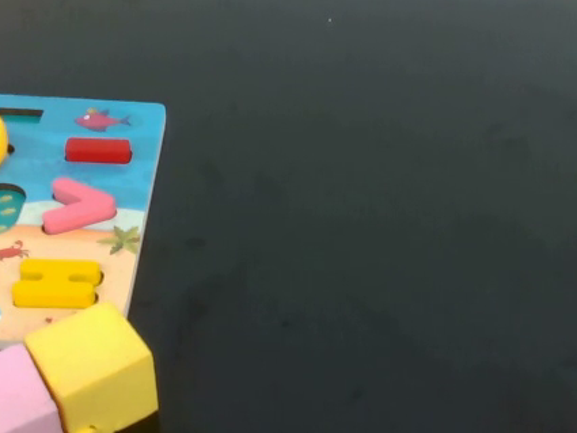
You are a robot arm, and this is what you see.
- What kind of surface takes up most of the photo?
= It is a plain, dark, nearly black surface.
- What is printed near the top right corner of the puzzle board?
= A pink fish is printed there on a blue background.
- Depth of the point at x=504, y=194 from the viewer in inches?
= 16.4
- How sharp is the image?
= Slightly soft and a bit grainy.
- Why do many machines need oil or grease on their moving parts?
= It reduces friction, so the parts wear less and stay cooler.
